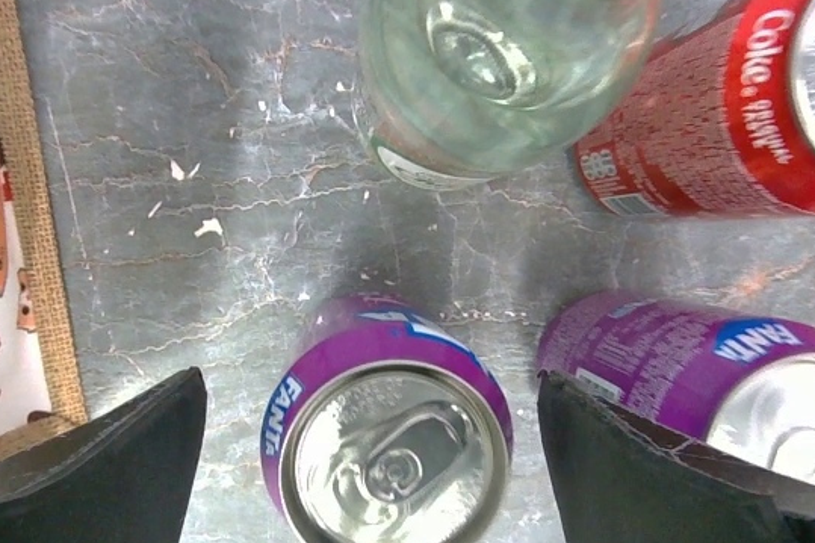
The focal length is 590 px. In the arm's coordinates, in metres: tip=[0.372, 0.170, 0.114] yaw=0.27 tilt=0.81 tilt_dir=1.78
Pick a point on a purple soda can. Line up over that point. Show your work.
Purple soda can: at (386, 431)
Spot straight below the gripper: (370, 390)
Gap right in the image ≈ 0.003 m
Gap up in the image ≈ -0.006 m
Image right, in the arm's axes = (cos(yaw), sin(yaw)) = (cos(0.27), sin(0.27)) = (0.964, 0.267)
Image up, in the arm's axes = (-sin(yaw), cos(yaw)) = (-0.267, 0.964)
Move = gap right × image right + gap up × image up = 0.003 × (0.964, 0.267) + (-0.006) × (-0.267, 0.964) = (0.004, -0.005) m
New position = tip + move = (0.372, 0.170) + (0.004, -0.005) = (0.376, 0.165) m
Length of the move = √(0.004² + (-0.005)²) = 0.006 m
Lined up before moving (within 0.02 m)? 0.006 < 0.02, so yes
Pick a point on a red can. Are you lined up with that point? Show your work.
Red can: at (738, 121)
Spot straight below the gripper: (370, 390)
Gap right in the image ≈ 0.089 m
Gap up in the image ≈ 0.067 m
Image right, in the arm's axes = (cos(yaw), sin(yaw)) = (cos(0.27), sin(0.27)) = (0.964, 0.267)
Image up, in the arm's axes = (-sin(yaw), cos(yaw)) = (-0.267, 0.964)
Move = gap right × image right + gap up × image up = 0.089 × (0.964, 0.267) + 0.067 × (-0.267, 0.964) = (0.068, 0.088) m
New position = tip + move = (0.372, 0.170) + (0.068, 0.088) = (0.440, 0.258) m
Length of the move = √(0.068² + 0.088²) = 0.111 m
Lined up (within 0.02 m)? 0.111 ≥ 0.02, so no
